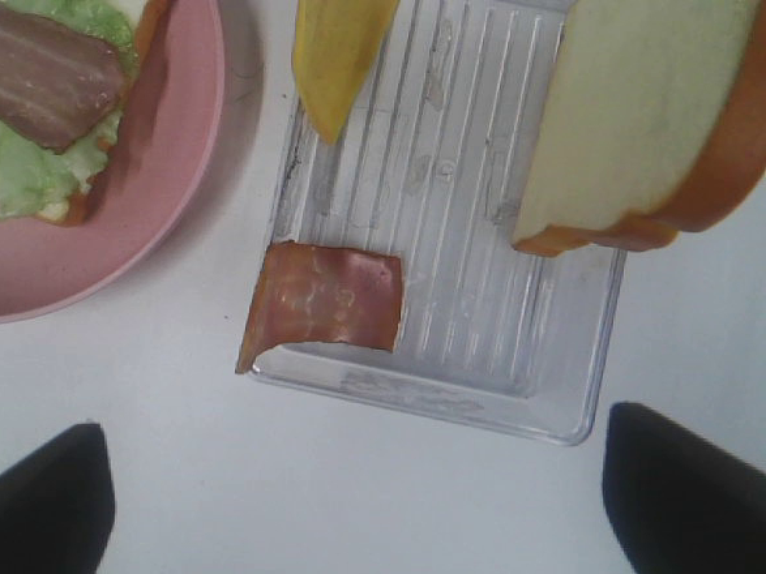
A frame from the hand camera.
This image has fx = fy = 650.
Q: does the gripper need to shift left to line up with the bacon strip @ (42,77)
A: yes
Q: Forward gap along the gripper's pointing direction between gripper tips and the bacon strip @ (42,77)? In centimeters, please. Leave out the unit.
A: 18.2
